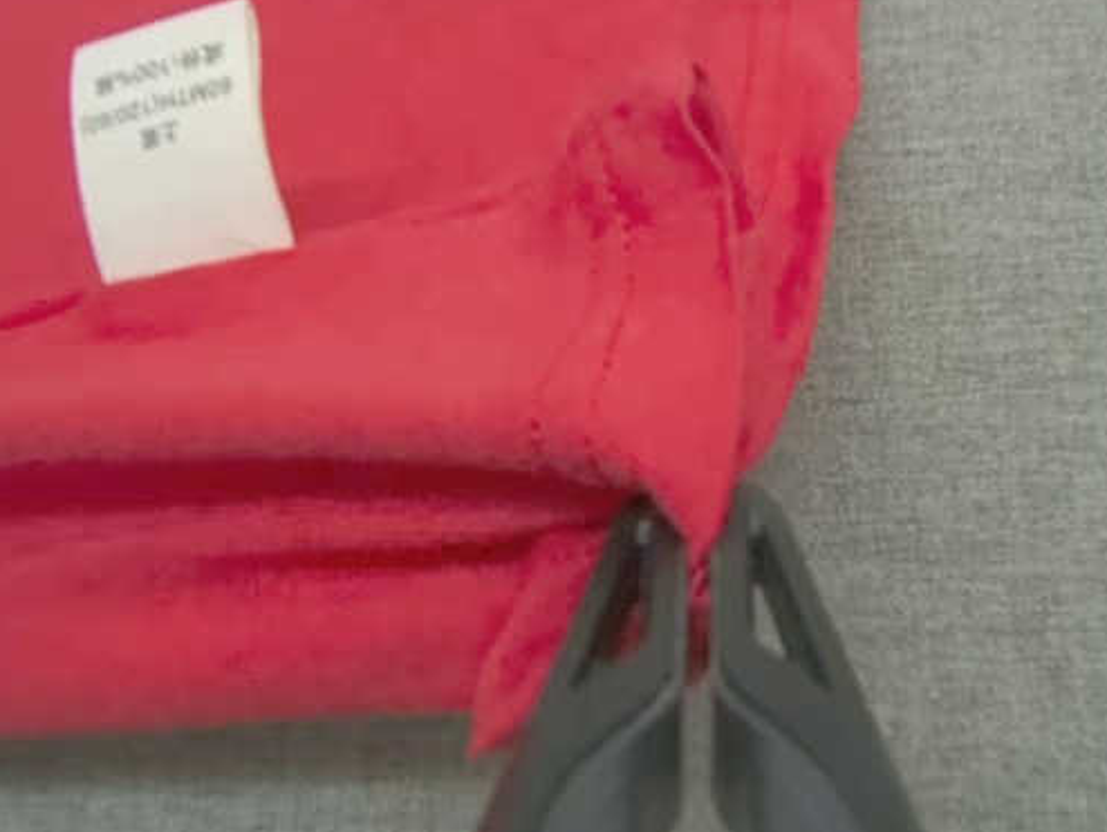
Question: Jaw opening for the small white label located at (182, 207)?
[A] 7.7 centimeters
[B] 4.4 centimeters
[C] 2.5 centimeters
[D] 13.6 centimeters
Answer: C

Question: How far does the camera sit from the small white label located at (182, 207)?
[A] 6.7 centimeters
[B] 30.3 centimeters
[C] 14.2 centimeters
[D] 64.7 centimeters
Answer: C

